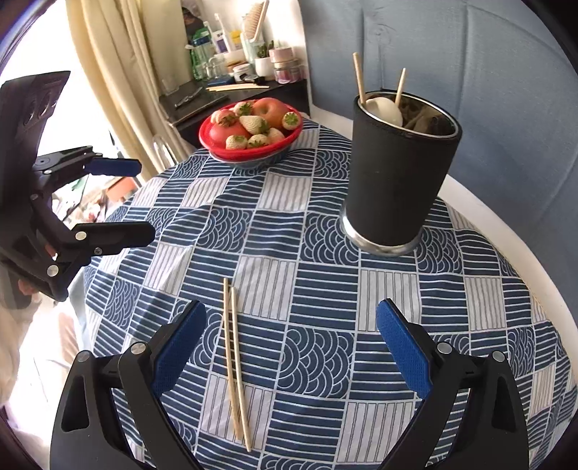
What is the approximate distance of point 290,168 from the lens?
36.1 cm

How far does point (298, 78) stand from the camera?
46.1 centimetres

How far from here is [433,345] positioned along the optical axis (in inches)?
2.64

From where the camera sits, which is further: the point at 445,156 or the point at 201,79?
the point at 201,79

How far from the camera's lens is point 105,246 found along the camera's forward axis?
0.300ft

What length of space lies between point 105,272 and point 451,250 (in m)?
0.55

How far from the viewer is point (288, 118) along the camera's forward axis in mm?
321

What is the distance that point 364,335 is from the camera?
0.20 m

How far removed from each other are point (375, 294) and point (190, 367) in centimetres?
22.4

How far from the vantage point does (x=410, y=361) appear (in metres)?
0.07

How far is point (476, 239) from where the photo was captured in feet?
0.78

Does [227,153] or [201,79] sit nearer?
[227,153]

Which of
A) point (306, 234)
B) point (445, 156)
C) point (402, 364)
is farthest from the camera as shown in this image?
point (306, 234)

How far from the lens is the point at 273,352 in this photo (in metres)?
0.21

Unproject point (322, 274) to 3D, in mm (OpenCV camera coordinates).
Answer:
(38, 45, 250)

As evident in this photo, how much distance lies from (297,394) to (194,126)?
509 millimetres

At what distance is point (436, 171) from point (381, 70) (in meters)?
0.28

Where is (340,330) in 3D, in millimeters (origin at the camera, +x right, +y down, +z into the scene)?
(53, 98, 211)

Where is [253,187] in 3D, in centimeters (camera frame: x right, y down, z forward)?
(-5.6, -7.5, 34.3)

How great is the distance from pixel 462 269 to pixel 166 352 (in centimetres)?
31.3

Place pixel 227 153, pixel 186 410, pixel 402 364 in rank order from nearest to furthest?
pixel 402 364
pixel 186 410
pixel 227 153

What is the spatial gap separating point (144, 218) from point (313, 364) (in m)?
0.37
